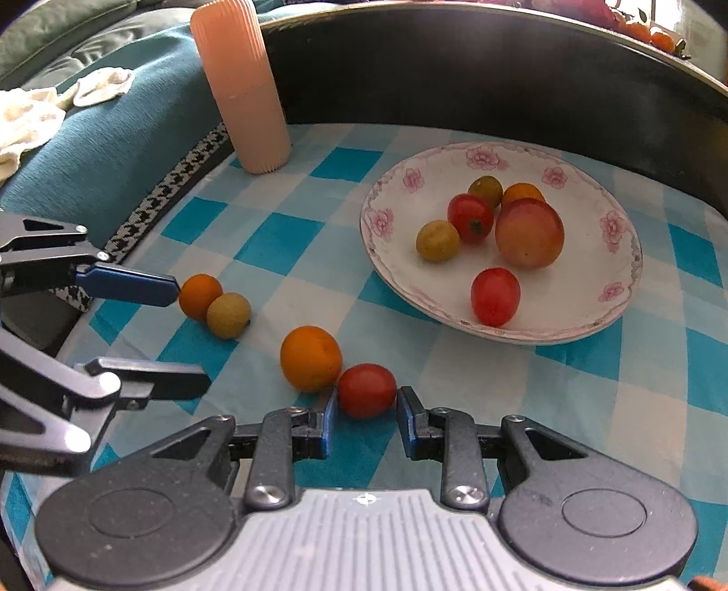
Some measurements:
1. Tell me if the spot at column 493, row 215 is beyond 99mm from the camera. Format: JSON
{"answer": true}
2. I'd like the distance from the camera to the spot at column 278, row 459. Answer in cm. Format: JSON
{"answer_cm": 6.9}
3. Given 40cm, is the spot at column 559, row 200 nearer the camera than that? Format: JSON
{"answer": true}
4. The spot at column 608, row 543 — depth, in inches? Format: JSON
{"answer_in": 1.3}
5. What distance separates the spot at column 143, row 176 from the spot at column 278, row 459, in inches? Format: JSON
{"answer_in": 12.5}
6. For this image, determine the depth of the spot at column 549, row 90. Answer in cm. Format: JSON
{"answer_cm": 21.3}
